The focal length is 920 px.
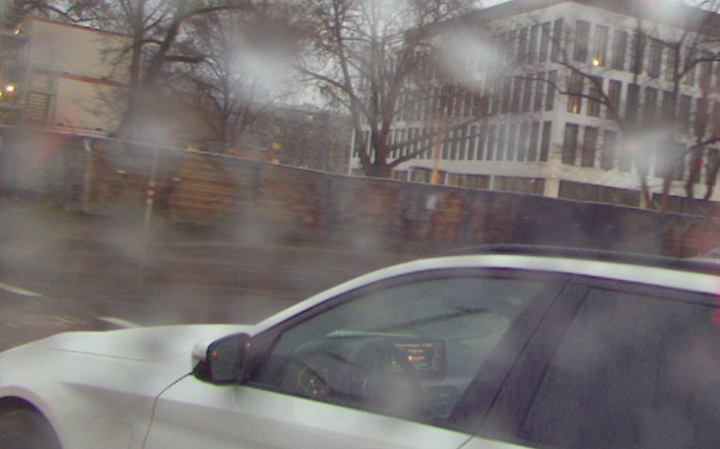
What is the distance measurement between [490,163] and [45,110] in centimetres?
3787

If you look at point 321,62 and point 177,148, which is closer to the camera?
point 177,148

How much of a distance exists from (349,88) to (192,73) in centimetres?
3731

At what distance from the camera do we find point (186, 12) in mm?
26494

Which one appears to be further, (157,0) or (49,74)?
(49,74)

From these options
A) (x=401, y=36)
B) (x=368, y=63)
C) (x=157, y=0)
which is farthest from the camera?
(x=368, y=63)

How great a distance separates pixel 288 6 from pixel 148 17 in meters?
4.04

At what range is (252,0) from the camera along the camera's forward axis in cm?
2746

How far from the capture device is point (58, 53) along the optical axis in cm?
5506

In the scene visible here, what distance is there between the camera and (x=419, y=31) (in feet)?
201

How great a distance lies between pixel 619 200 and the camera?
37.6 metres

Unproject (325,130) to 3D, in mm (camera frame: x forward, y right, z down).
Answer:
(69793, -2288, -6724)

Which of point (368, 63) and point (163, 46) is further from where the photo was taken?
point (368, 63)

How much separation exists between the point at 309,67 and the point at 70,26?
15.4 metres

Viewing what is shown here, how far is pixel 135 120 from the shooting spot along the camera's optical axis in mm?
27679

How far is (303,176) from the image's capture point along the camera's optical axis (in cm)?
2885

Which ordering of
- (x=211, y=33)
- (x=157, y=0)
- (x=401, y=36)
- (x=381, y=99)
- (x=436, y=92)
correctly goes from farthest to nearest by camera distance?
1. (x=381, y=99)
2. (x=401, y=36)
3. (x=436, y=92)
4. (x=211, y=33)
5. (x=157, y=0)

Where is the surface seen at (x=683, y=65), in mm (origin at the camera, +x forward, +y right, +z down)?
(36720, 13391, -6372)

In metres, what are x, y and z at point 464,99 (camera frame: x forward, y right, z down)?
(31.03, 3.61, -4.09)

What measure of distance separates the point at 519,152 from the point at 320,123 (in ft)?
54.1

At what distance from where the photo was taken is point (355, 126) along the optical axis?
62944 millimetres

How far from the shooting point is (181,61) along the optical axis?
90.9 ft

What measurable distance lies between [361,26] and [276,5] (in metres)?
24.6
